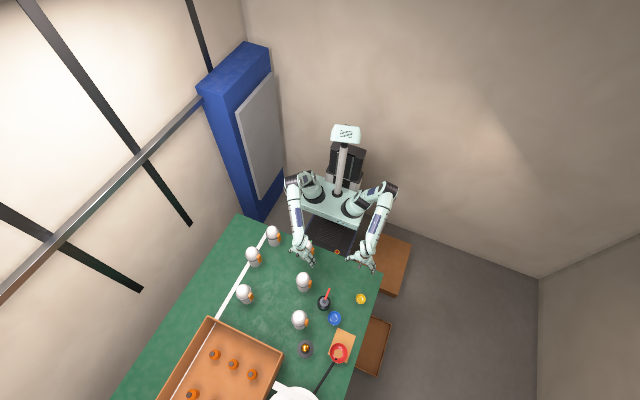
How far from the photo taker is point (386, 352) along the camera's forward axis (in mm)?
2545

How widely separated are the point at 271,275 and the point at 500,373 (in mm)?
2157

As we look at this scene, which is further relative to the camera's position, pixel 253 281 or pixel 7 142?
pixel 253 281

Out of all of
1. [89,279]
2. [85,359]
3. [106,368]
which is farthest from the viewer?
[106,368]

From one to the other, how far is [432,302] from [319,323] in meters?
1.40

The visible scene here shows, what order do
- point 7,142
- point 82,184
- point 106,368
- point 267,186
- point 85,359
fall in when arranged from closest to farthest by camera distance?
point 7,142
point 82,184
point 85,359
point 106,368
point 267,186

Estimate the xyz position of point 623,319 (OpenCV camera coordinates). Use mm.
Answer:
(2020, 795, 1929)

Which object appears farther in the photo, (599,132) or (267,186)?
(267,186)

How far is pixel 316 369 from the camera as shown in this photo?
70.26 inches

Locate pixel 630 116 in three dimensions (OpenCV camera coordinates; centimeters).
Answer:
(162.6, -43.7, 151.8)

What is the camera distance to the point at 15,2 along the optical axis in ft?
3.02

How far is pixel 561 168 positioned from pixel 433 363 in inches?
72.25

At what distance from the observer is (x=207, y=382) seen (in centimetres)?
172.4

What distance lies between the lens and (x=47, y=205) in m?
1.23

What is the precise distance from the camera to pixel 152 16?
1361 millimetres

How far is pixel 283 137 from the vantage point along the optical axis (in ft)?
9.22

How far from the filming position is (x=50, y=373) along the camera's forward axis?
1537 mm

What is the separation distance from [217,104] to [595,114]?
7.084 feet

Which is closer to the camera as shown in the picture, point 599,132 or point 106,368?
point 599,132

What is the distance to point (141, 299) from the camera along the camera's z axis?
6.630ft

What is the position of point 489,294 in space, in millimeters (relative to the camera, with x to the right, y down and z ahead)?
(1665, 929, 2848)

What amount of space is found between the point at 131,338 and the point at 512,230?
315.6 centimetres

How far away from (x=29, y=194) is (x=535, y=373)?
142.75 inches
